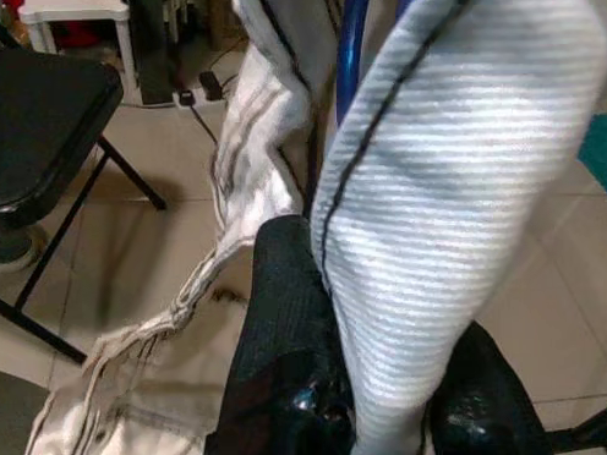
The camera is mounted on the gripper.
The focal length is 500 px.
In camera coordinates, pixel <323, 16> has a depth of 9.9 cm.
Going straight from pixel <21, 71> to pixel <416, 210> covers 97.2 cm.
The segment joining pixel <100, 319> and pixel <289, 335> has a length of 98.6 cm.
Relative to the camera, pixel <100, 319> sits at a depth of 95.5 cm.
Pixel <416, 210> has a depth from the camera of 5.4 cm.
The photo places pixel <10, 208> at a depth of 67.9 cm.
